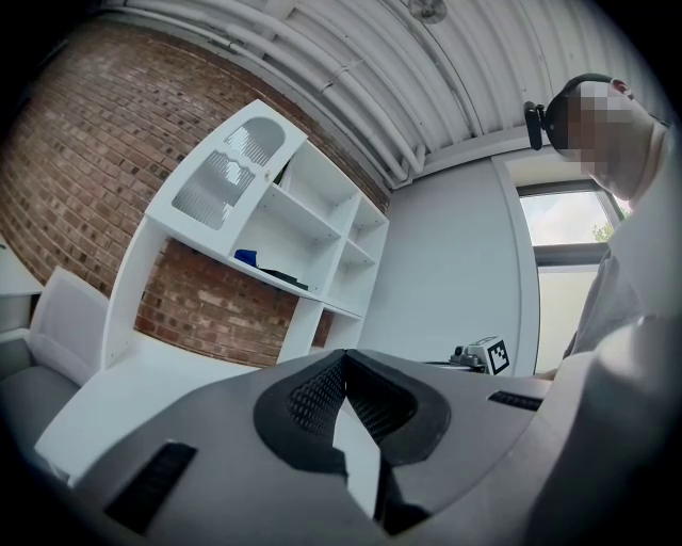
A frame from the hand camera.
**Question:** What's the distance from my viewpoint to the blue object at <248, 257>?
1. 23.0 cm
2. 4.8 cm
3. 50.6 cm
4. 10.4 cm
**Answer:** 3.

